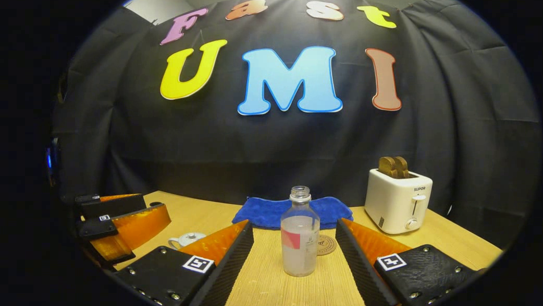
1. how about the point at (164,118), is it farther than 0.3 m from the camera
yes
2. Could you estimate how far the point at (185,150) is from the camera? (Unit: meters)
0.586 m
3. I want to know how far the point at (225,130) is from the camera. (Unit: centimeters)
56.0 cm
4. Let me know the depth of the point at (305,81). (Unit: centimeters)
52.3 cm
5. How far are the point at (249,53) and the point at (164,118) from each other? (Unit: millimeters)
461 mm
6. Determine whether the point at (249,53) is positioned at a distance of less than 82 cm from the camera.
yes
